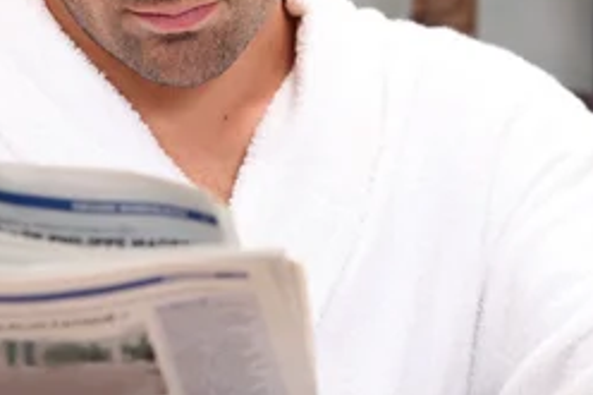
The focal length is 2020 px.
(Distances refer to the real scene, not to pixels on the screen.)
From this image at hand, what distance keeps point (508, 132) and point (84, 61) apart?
34cm

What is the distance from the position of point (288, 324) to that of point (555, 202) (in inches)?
26.8

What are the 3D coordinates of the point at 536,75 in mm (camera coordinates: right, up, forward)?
(194, 98, 1624)

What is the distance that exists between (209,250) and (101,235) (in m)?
0.07

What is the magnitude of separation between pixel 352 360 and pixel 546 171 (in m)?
0.22

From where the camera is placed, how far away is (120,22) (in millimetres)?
1336

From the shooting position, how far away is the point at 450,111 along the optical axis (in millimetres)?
1568

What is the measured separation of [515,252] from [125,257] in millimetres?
727

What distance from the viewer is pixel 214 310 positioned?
85 cm

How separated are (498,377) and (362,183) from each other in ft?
0.59

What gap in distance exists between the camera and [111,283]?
818mm

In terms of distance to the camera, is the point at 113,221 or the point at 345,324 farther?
the point at 345,324

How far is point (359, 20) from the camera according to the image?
5.15 ft

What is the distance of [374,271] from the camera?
4.90 feet

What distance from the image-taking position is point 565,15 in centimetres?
240

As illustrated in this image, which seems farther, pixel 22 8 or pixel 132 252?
pixel 22 8

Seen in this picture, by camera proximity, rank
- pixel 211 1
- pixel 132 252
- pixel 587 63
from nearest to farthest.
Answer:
pixel 132 252 < pixel 211 1 < pixel 587 63

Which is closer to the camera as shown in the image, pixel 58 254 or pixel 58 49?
pixel 58 254

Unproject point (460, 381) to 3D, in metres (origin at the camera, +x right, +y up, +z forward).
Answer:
(0.12, -0.14, 1.51)

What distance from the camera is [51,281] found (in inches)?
31.9

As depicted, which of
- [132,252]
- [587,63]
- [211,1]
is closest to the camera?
[132,252]

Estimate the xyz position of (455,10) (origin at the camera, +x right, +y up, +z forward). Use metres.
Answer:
(0.18, 0.21, 2.25)

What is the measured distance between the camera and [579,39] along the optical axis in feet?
7.89
